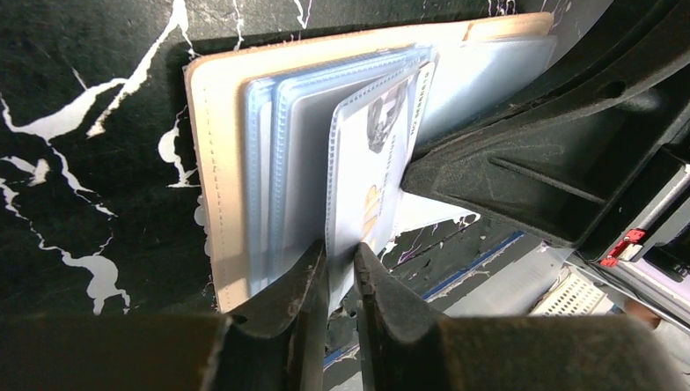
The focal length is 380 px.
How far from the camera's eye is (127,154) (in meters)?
0.091

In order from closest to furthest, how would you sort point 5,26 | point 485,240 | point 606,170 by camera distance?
point 5,26
point 606,170
point 485,240

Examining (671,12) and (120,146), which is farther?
(671,12)

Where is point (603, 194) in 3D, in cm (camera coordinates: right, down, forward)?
(10.4, -0.1, 15.2)

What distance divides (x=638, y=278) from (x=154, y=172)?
78.5cm

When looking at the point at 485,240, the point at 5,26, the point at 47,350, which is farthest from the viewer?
the point at 485,240

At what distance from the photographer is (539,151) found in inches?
5.99

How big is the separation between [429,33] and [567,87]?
6.3cm

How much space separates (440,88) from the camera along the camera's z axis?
149 mm

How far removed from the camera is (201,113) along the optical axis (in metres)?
0.093

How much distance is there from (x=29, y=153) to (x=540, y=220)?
0.583 ft

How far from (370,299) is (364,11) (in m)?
0.081

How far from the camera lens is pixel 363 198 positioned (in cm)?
13.5

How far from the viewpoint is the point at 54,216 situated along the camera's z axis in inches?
3.50

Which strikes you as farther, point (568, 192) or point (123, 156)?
point (568, 192)

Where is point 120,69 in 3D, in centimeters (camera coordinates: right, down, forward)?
(-4.8, -2.7, 8.0)

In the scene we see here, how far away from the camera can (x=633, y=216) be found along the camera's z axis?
0.146m

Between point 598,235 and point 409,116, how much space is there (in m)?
0.096

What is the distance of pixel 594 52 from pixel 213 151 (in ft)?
0.485

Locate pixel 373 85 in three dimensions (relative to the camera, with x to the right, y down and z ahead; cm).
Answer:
(0.9, -3.3, 11.5)

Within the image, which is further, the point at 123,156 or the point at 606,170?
the point at 606,170

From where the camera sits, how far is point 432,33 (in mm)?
130

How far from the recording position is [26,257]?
90mm
